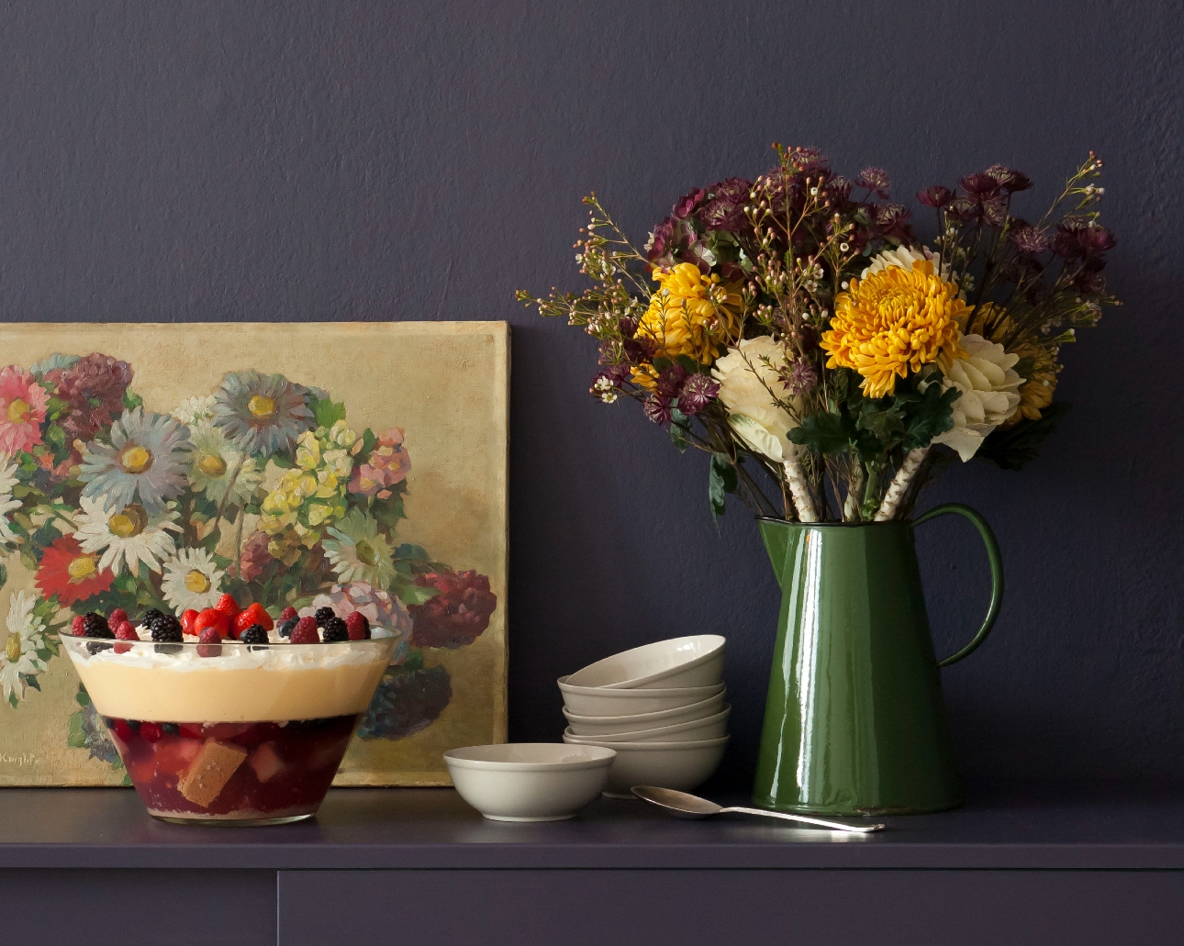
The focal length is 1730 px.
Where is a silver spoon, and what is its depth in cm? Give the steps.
Position in the image: (709, 808)
Opposite edges: (632, 790), (878, 830)
Size in the image = √((878 − 632)² + (830 − 790)²) = 249 px
Actual size ≈ 17.7 cm
Distance = focal length × actual size / size in the image = 1730 × 17.7 / 249 = 123.0 cm
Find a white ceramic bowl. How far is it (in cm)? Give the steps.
Position in the image: (530, 778)
Opposite edges: (453, 780), (638, 783)
Size in the image = √((638 − 453)² + (783 − 780)²) = 185 px
Actual size ≈ 12.9 cm
Distance = focal length × actual size / size in the image = 1730 × 12.9 / 185 = 120.6 cm
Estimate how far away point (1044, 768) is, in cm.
138.7
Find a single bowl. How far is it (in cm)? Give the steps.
Position in the image: (231, 721)
Opposite edges: (103, 721), (356, 721)
Size in the image = 356 − 103 = 253 px
Actual size ≈ 17.4 cm
Distance = focal length × actual size / size in the image = 1730 × 17.4 / 253 = 119.0 cm
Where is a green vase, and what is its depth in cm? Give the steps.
Position in the image: (857, 672)
Opposite edges: (853, 814), (862, 525)
Size in the image = √((862 − 853)² + (814 − 525)²) = 289 px
Actual size ≈ 20.6 cm
Distance = focal length × actual size / size in the image = 1730 × 20.6 / 289 = 123.3 cm
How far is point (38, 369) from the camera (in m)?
1.397
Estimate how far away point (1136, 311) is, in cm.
140.2
